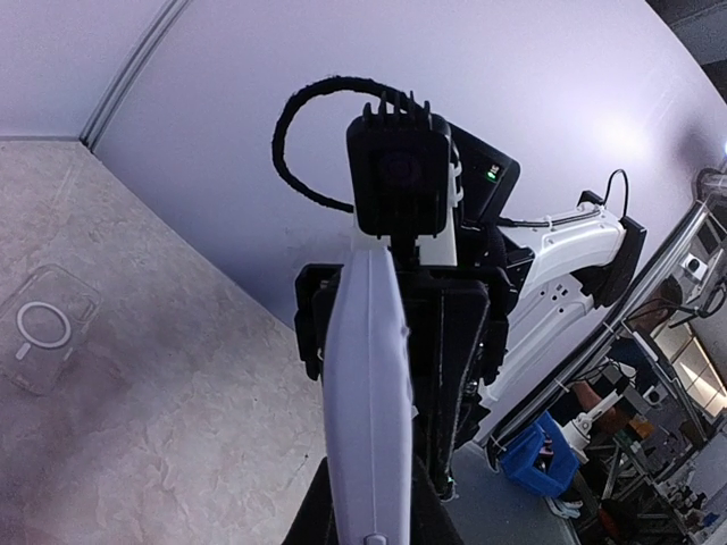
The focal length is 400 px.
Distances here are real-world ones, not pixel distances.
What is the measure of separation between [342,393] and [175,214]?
71.8 centimetres

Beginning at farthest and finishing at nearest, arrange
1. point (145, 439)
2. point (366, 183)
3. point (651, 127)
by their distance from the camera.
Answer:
point (651, 127) → point (145, 439) → point (366, 183)

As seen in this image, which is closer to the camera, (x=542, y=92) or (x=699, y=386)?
(x=542, y=92)

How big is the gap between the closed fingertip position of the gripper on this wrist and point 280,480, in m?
0.313

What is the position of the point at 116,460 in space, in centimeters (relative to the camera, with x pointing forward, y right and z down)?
(24.3, -19.0, 14.3)

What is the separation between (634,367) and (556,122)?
0.514m

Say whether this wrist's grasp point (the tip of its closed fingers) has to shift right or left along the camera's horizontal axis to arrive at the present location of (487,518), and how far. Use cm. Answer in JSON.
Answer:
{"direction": "right", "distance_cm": 19.3}

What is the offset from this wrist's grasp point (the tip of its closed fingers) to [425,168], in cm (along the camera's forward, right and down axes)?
(4.0, 2.0, -8.7)

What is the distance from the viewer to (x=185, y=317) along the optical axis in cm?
46.0

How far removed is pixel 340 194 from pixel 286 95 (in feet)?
0.634

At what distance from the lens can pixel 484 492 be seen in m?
0.599

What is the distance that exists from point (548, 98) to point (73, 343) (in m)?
0.755

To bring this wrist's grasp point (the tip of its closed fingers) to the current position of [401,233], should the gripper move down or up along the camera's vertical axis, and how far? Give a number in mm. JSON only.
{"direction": "up", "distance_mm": 66}

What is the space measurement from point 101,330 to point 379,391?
1.253 ft

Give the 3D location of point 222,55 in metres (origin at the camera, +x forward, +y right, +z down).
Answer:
(0.605, -0.251, -0.384)

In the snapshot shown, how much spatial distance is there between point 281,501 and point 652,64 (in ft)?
3.029

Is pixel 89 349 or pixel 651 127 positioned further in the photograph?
pixel 651 127

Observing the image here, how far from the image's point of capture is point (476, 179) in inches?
9.10

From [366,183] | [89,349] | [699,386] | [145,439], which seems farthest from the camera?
[699,386]

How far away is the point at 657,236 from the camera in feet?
2.135

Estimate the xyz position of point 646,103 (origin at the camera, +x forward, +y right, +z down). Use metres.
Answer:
(0.589, 0.540, -0.324)

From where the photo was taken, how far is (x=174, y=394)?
13.70 inches

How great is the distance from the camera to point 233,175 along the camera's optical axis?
2.160 ft

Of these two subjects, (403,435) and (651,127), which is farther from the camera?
(651,127)

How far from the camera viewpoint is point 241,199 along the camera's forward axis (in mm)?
668

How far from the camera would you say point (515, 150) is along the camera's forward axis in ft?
2.066

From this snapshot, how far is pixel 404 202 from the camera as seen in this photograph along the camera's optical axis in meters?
0.146
